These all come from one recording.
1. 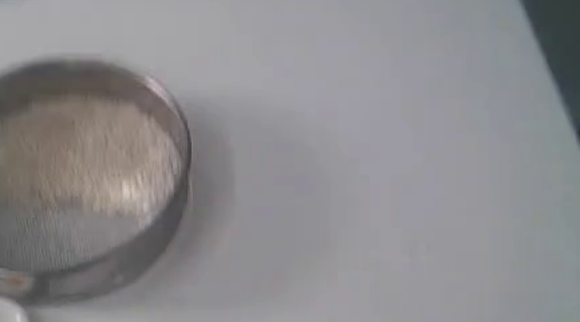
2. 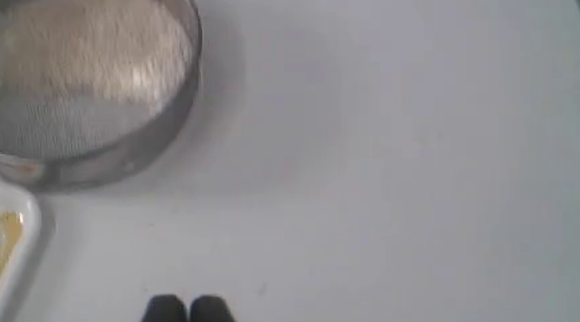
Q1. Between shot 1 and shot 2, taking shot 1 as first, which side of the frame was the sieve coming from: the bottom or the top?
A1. the bottom

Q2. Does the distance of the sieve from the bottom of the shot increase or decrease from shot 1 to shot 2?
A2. increase

